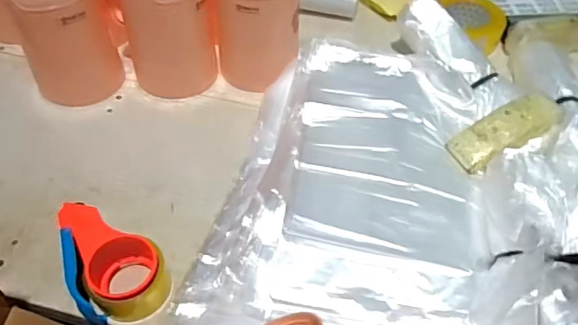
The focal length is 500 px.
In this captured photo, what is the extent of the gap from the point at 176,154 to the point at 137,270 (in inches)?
7.60

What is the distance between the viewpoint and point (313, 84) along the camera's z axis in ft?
2.60

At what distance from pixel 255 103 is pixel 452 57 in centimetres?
32.9

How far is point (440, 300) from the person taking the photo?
562 millimetres

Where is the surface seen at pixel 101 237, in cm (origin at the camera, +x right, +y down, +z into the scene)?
(-22.3, 8.9, 59.5)

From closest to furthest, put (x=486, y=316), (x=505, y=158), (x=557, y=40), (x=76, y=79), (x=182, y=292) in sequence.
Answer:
(x=486, y=316) < (x=182, y=292) < (x=505, y=158) < (x=76, y=79) < (x=557, y=40)

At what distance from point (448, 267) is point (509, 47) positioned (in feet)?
1.74

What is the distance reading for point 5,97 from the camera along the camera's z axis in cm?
81.9

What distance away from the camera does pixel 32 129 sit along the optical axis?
0.77m

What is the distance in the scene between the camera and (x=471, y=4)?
0.94m

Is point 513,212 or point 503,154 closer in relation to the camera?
point 513,212

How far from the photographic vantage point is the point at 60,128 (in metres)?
0.78

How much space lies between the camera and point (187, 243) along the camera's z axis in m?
0.66

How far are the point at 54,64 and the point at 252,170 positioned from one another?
13.76 inches

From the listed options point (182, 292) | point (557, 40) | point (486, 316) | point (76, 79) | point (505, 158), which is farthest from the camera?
point (557, 40)

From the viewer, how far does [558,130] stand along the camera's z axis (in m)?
0.74

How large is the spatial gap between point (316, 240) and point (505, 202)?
0.831ft

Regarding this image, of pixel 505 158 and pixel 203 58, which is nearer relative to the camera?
pixel 505 158

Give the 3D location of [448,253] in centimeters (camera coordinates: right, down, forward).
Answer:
(19.3, 11.0, 59.3)

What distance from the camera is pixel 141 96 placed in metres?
0.83

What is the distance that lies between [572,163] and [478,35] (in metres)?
0.33

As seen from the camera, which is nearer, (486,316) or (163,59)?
(486,316)

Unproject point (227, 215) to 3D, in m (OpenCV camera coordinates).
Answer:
(-0.082, 0.071, 0.669)
